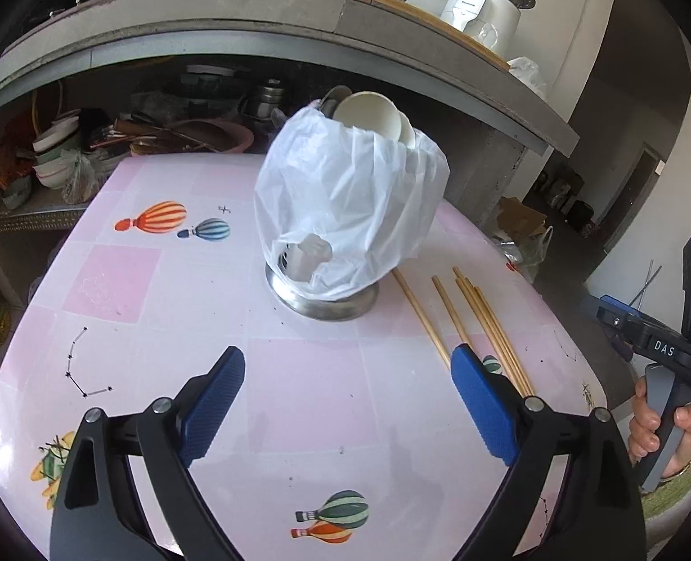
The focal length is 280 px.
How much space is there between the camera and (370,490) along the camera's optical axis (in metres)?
0.154

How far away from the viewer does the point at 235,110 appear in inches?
25.21

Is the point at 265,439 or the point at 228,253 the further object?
the point at 228,253

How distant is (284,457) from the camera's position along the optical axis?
0.518 feet

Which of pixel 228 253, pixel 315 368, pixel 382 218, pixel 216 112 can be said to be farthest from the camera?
pixel 216 112

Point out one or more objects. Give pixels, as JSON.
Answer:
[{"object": "holder", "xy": [322, 305]}]

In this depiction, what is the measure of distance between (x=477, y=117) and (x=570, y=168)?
4508mm

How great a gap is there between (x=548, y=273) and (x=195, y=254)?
87.47 inches

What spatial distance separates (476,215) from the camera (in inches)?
24.36

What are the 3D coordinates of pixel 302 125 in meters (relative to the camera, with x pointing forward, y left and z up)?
(0.147, 0.026, 0.093)

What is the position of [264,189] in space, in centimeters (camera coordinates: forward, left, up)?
(18.9, 5.9, 6.6)

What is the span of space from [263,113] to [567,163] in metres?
4.715

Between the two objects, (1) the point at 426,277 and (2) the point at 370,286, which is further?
(1) the point at 426,277

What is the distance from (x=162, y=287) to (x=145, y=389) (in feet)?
0.325

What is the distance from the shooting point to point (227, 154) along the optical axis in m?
0.396

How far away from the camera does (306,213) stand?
0.572 ft

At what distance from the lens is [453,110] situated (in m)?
0.545

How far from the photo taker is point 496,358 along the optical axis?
0.277 metres
